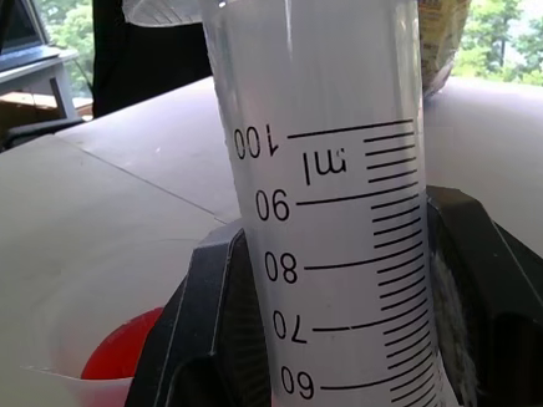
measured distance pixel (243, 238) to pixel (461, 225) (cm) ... 3.8
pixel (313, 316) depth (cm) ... 8.2
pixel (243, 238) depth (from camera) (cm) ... 9.1
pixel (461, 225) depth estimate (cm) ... 7.8
